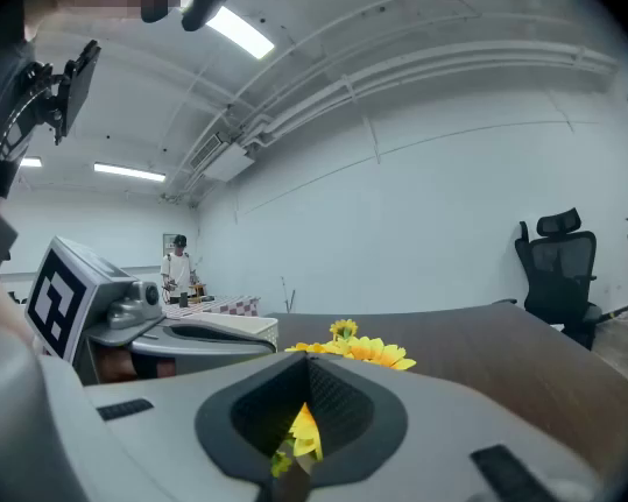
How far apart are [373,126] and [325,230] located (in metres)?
1.295

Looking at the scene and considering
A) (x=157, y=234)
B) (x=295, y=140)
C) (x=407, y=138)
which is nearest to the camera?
(x=407, y=138)

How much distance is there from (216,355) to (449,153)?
205.4cm

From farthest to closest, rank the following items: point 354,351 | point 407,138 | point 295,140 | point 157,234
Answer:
1. point 157,234
2. point 295,140
3. point 407,138
4. point 354,351

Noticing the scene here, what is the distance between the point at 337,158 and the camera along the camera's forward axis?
6.351 ft

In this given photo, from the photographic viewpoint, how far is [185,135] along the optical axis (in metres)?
2.129

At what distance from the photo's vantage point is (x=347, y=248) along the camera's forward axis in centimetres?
187.5

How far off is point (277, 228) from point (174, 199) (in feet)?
9.213

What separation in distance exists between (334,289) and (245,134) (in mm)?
2297

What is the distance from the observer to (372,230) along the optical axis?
1738 millimetres

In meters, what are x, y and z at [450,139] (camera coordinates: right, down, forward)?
(1.288, -1.072, 1.296)

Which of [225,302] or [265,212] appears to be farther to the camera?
[265,212]

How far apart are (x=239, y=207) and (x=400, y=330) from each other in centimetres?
303.9

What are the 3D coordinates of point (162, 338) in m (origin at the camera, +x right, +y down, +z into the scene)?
(-0.117, 0.066, 0.100)

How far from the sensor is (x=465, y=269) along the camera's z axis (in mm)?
1269

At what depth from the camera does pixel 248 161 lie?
2.421 metres

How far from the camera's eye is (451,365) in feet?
0.870

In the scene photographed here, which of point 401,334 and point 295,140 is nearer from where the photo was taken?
point 401,334

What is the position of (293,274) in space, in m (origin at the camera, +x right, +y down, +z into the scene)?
(-0.274, 0.304, 2.271)

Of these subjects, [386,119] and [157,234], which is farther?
[157,234]

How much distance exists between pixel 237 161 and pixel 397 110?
219.8 centimetres

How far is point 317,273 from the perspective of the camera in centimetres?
207.5

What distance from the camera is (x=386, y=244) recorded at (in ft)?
5.452
